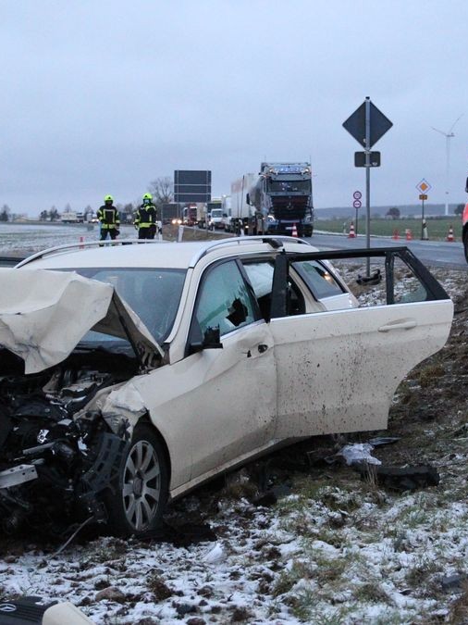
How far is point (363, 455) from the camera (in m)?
7.47
